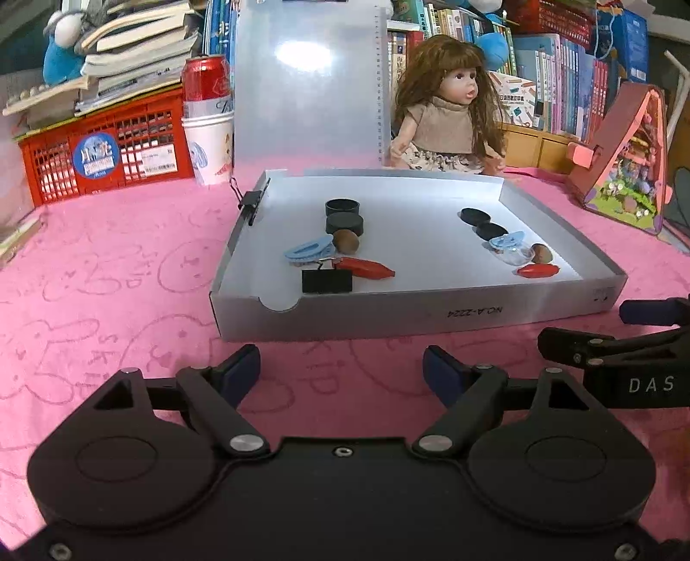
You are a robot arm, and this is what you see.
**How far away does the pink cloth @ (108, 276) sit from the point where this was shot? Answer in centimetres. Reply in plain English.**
I'd estimate 22.4 centimetres.

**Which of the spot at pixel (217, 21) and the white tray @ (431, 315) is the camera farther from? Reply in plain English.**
The spot at pixel (217, 21) is further away.

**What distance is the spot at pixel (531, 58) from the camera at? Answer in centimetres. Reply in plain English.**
The camera is 45.3 centimetres from the spot at pixel (531, 58).

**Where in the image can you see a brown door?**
This image doesn't seem to have a brown door in it.

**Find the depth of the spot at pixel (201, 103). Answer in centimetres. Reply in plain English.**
Looks like 34.6 centimetres.

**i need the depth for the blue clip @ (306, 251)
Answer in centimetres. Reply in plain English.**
I'd say 24.0 centimetres.

